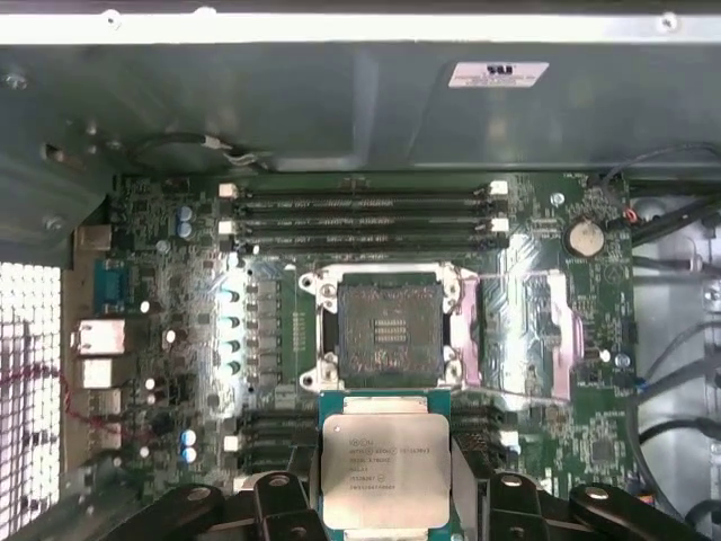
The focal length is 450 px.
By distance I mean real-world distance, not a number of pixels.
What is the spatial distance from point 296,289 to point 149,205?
0.10 m

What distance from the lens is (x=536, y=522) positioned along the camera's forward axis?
0.302 ft

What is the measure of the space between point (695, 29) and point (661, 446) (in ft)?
0.83

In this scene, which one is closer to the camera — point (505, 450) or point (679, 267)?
point (505, 450)

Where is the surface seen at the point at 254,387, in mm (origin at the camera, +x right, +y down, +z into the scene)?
(-61, 64, 254)

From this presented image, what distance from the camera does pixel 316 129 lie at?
20.2 centimetres

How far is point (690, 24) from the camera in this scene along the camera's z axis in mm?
112

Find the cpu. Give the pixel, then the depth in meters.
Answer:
(386, 469), 0.143 meters

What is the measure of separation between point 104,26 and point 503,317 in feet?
0.74

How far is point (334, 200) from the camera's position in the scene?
259mm

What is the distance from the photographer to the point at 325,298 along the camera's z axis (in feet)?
0.83

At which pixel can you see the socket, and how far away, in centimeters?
(391, 327), 25.2 centimeters

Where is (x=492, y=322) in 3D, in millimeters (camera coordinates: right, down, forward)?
(77, 27, 258)

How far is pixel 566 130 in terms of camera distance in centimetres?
20.4

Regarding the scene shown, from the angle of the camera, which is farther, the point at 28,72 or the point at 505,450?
the point at 505,450

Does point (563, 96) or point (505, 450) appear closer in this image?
point (563, 96)

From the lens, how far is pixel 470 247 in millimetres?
258

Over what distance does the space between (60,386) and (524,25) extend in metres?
0.24

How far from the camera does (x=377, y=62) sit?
14.3 cm
